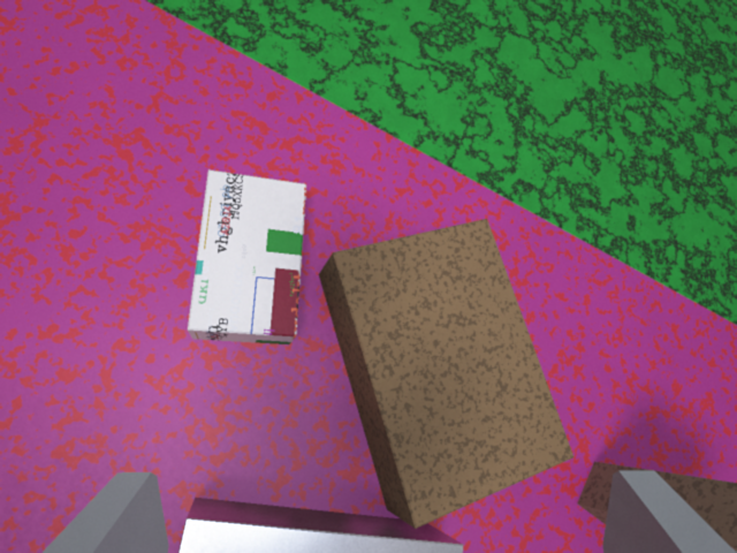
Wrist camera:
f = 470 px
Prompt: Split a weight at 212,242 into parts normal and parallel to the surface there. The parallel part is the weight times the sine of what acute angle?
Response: ~0°

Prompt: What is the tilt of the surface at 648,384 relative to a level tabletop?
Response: ~0°

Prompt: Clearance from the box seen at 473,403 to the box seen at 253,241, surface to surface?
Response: ~1.3 centimetres

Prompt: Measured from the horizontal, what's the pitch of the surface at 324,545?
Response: ~0°

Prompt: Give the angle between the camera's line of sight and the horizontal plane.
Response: ~68°

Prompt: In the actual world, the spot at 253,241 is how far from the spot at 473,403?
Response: ~13.0 centimetres

